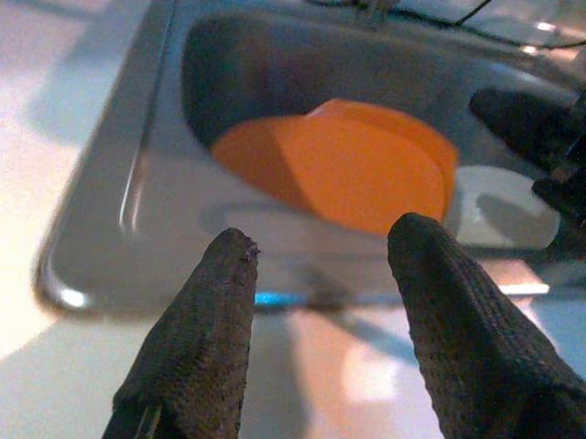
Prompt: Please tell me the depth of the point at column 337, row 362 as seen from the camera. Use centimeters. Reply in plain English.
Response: The point at column 337, row 362 appears at a camera distance of 11.7 centimetres.

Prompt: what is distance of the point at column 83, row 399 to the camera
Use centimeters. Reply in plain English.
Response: From the lens, the point at column 83, row 399 is about 9.4 centimetres away.

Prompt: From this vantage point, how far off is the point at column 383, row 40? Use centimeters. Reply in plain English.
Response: Seen from the camera, the point at column 383, row 40 lies at a depth of 45.0 centimetres.

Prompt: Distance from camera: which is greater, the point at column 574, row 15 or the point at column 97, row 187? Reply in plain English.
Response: Of the point at column 574, row 15 and the point at column 97, row 187, the one sitting further away is the point at column 574, row 15.

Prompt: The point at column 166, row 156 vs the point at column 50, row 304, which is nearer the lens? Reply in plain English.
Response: From the camera's viewpoint, the closer of the point at column 166, row 156 and the point at column 50, row 304 is the point at column 50, row 304.

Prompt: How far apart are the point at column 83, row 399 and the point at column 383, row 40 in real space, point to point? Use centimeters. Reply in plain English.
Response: The point at column 83, row 399 and the point at column 383, row 40 sit about 47.6 centimetres from each other.

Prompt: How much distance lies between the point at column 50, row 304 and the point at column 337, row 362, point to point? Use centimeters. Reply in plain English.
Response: In the real scene, the point at column 50, row 304 and the point at column 337, row 362 are separated by 8.9 centimetres, point to point.

